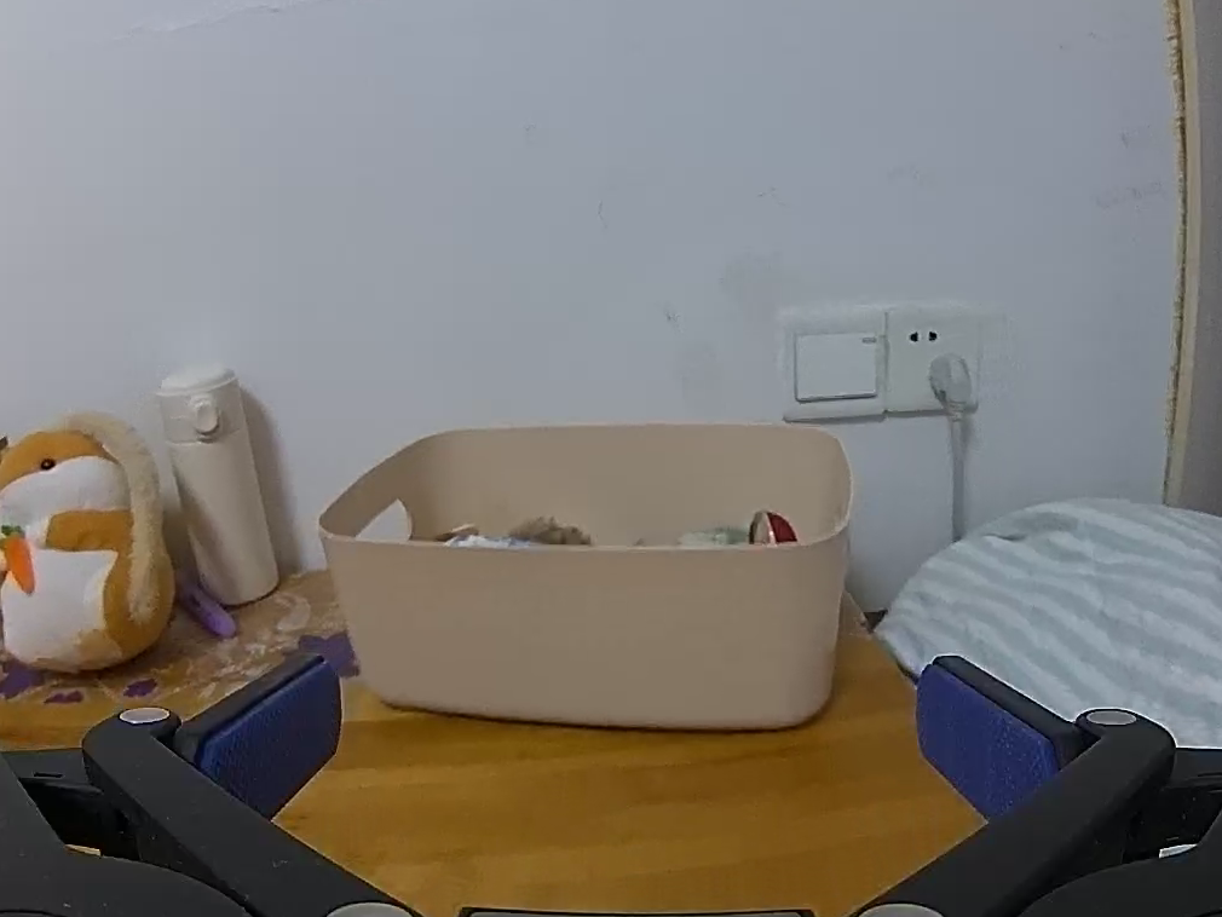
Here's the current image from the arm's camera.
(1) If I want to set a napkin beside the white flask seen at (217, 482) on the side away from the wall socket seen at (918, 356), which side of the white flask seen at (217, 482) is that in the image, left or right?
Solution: left
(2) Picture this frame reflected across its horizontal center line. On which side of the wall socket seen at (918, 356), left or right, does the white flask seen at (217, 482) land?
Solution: left
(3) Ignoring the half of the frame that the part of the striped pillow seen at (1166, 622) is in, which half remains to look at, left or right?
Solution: left
